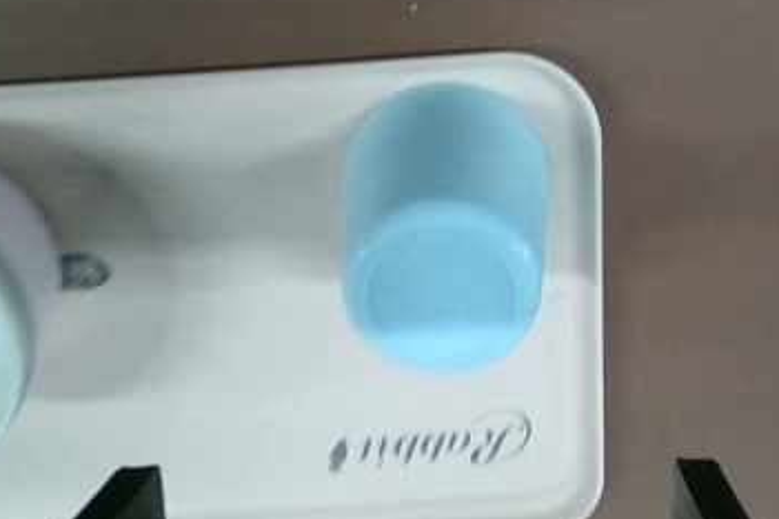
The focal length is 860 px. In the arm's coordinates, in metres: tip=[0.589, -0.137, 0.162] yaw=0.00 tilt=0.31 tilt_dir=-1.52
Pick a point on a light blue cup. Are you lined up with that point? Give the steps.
Light blue cup: pixel (449, 165)
Where the gripper would land: (433, 290)
Offset right in the image: about 0.005 m
Offset up in the image: about 0.025 m
Image right, in the arm's axes = (cos(yaw), sin(yaw)) = (cos(0.00), sin(0.00)) = (1.000, 0.000)
Image up, in the arm's axes = (-sin(yaw), cos(yaw)) = (0.000, 1.000)
Move = offset right * image right + offset up * image up = 0.005 * (1.000, 0.000) + 0.025 * (0.000, 1.000) = (0.005, 0.025) m
Target = tip + move = (0.589, -0.137) + (0.005, 0.025) = (0.594, -0.112) m
Length of the move = sqrt(0.005^2 + 0.025^2) = 0.025 m
Lined up (within 0.02 m)? 0.025 >= 0.02, so no
